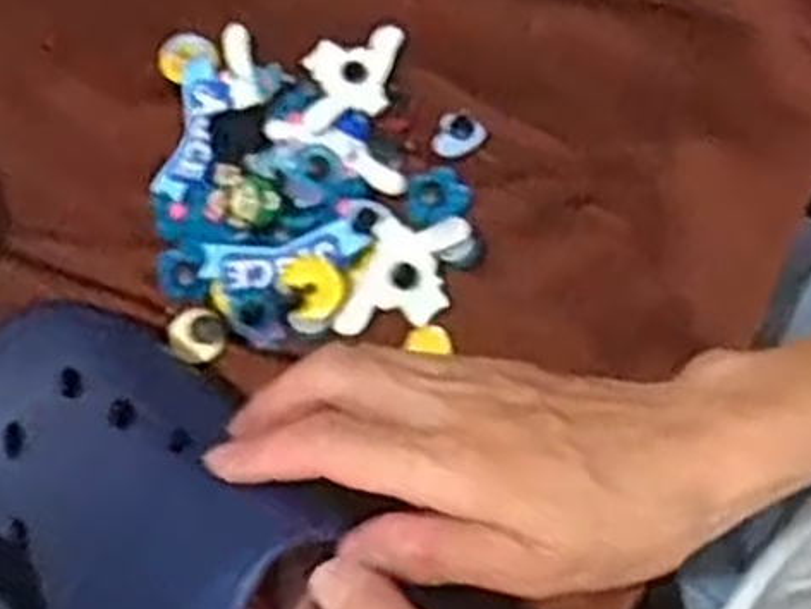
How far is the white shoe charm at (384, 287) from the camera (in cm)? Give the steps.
Opposite edges: (331, 330), (470, 224)
Real span ~ 6.7 cm
Span in the image = sqrt((470 - 331)**2 + (330 - 224)**2) = 175 px
Focal length ~ 1290 px
Distance from the camera = focal length * real span / span in the image = 1290 * 6.7 / 175 = 49.4 cm
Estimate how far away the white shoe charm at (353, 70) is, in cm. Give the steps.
Opposite edges: (301, 61), (397, 61)
Real span ~ 4.0 cm
Span in the image = 397 - 301 = 96 px
Distance from the camera = focal length * real span / span in the image = 1290 * 4.0 / 96 = 53.8 cm
